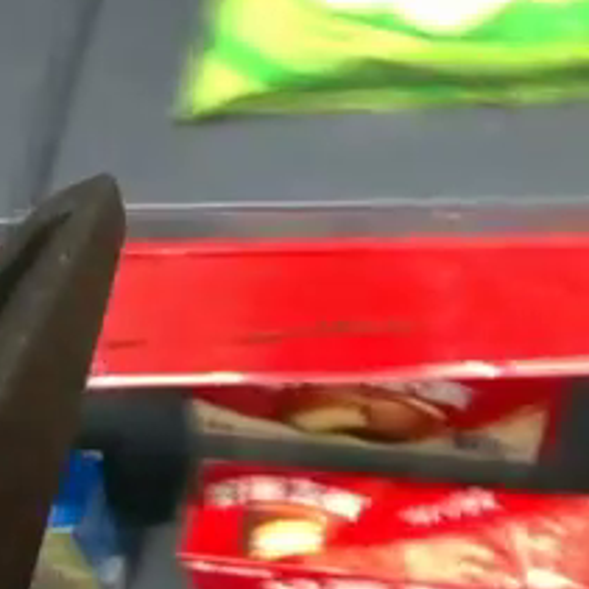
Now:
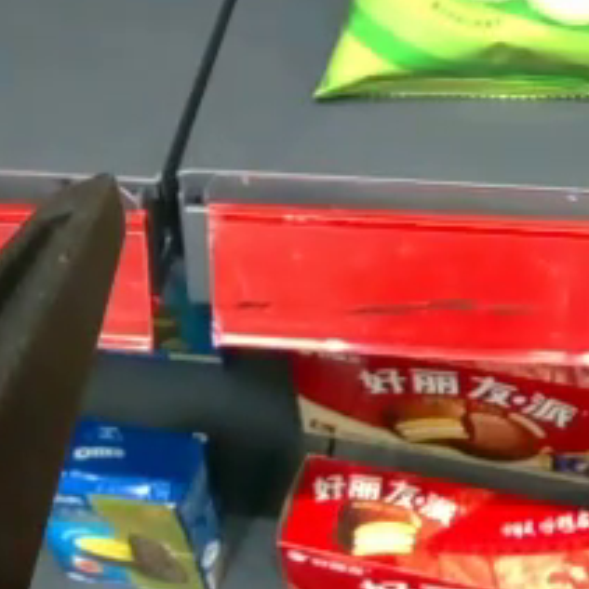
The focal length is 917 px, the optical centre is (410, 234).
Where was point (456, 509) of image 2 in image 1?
[359, 501]
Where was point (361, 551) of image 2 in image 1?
[267, 554]
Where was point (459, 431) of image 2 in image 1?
[356, 418]
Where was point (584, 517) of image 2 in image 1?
[487, 498]
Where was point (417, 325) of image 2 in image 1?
[299, 350]
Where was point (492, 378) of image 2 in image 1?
hidden
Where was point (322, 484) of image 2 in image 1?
[222, 489]
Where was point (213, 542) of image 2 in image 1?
[113, 559]
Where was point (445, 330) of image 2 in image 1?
[332, 353]
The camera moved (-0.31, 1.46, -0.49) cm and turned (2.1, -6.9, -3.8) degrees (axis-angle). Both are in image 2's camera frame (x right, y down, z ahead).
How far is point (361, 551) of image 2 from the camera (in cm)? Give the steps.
In image 1: (267, 554)
Lens distortion: small
Corrected for the turn = (267, 554) rotated by (-2.1, 6.9, 3.8) degrees = (355, 581)
Parallax in y = 581 - 551 = 30 px
Pixels from centre = 581 - 234 = 347 px
Depth = (focal length · move down - pixels from centre · move ahead) / parallax = (917 · 1.46 - 347 · (-0.49)) / 30 = (1338.82 - (-170.03)) / 30 = 1508.85 / 30 = 50.3 cm
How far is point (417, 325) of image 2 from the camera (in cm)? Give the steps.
In image 1: (299, 350)
Lens distortion: small
Corrected for the turn = (299, 350) rotated by (-2.1, 6.9, 3.8) degrees = (401, 379)
Parallax in y = 379 - 325 = 54 px
Pixels from centre = 379 - 234 = 145 px
Depth = (focal length · move down - pixels from centre · move ahead) / parallax = (917 · 1.46 - 145 · (-0.49)) / 54 = (1338.82 - (-71.05)) / 54 = 1409.87 / 54 = 26.1 cm
